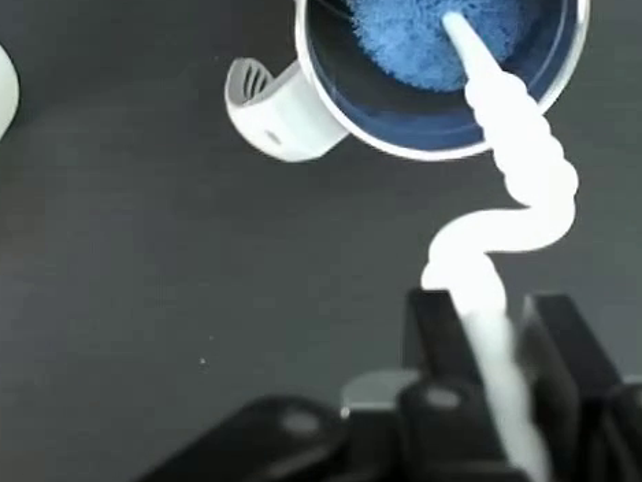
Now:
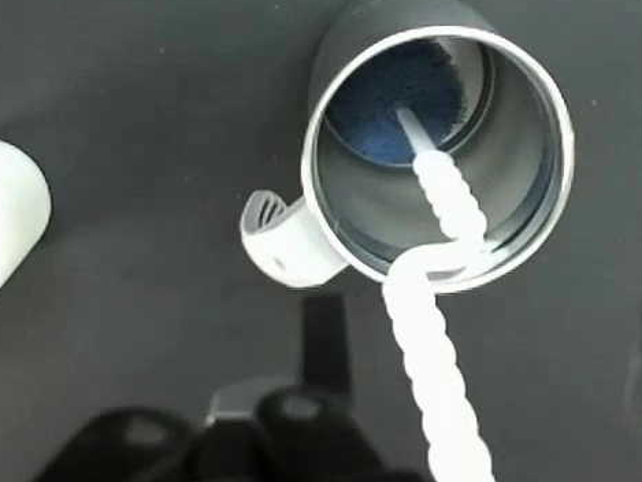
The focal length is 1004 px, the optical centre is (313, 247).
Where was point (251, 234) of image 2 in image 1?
[238, 107]
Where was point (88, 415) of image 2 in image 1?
[84, 301]
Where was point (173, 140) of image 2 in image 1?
[141, 4]
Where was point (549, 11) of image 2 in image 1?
out of view
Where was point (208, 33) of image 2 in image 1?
out of view
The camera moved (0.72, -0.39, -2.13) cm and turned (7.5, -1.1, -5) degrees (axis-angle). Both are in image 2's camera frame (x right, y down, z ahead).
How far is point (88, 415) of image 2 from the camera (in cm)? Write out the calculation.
In image 1: (84, 301)
Lens distortion: small
Corrected for the turn = (84, 301) rotated by (-7.5, 1.1, 5) degrees = (91, 414)
Disparity in x = 91 - 88 = 3 px, too small to triangulate
Estimated depth ≈ 59.7 cm
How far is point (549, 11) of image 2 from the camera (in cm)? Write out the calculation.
In image 1: out of view, so can't triangulate
Estimated depth ≈ 52.0 cm
